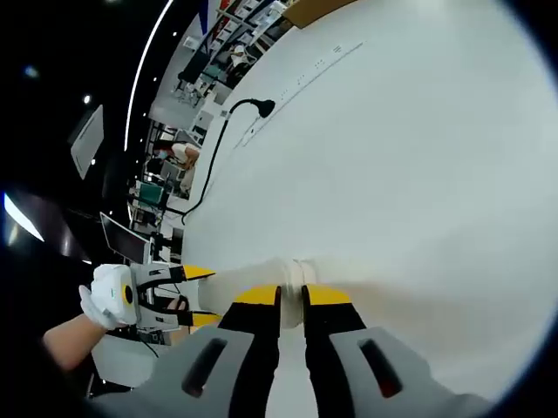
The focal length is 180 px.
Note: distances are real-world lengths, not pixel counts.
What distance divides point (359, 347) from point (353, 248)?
0.291ft

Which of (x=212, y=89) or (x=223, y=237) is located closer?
(x=223, y=237)

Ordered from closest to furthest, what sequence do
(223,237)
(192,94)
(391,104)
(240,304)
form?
1. (240,304)
2. (391,104)
3. (223,237)
4. (192,94)

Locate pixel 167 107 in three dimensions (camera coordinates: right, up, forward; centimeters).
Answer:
(-412.0, 327.4, 468.6)

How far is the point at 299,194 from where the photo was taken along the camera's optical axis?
19.2 cm

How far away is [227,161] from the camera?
1.357 ft

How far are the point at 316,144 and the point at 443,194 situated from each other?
0.454 ft

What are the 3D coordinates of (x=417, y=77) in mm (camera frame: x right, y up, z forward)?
(123, 121, 112)

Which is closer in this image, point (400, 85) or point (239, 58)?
point (400, 85)

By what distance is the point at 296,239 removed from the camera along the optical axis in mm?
177

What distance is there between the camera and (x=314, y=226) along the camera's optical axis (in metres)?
0.17

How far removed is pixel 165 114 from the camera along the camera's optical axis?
4.81 meters

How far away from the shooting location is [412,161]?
110 mm

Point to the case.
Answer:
(253, 283)

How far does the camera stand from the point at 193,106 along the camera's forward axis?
16.453ft

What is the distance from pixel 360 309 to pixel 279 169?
0.605 feet

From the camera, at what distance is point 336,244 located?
5.64 inches

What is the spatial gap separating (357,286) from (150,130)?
23.784 ft
